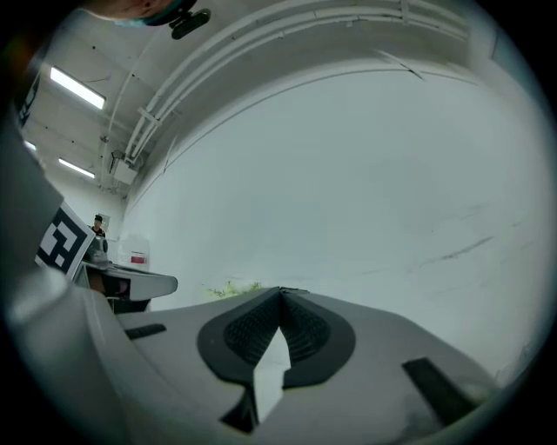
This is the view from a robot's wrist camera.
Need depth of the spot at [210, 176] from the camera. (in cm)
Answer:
77.5
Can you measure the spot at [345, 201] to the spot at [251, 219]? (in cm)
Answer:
36.1
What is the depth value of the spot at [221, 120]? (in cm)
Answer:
99.1
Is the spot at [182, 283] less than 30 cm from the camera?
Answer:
No
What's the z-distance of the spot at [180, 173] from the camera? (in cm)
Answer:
103.1
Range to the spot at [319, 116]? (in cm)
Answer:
54.6
